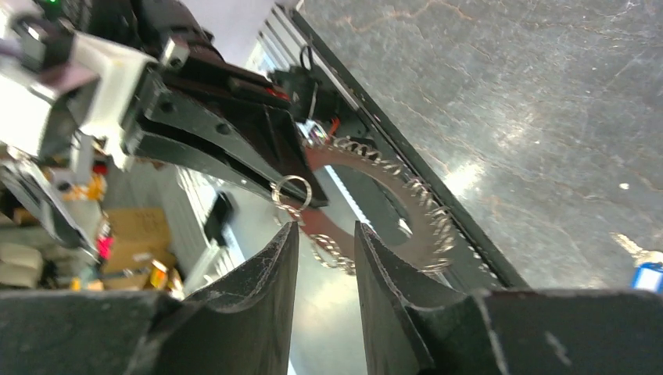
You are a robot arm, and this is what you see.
Which way is the blue-tagged key @ (x=645, y=273) from the gripper, left or right? Reply in plain English.
=> Confirmed: right.
If the gripper moves 4.1 cm in the direction it points, is it still short of the blue-tagged key @ (x=645, y=273), or not?
=> Yep.
